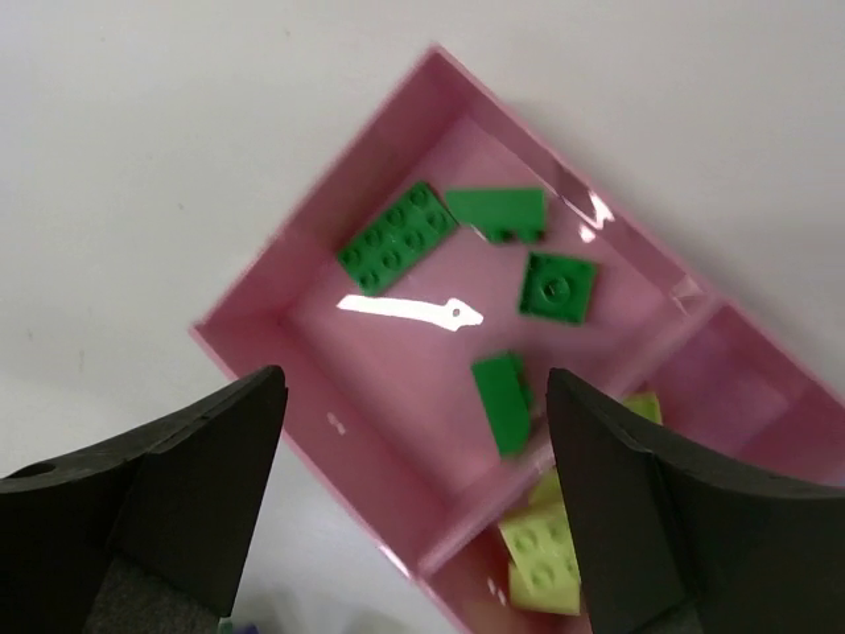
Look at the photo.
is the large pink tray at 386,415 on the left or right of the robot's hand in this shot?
left

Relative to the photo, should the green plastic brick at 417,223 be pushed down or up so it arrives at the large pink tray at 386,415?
down

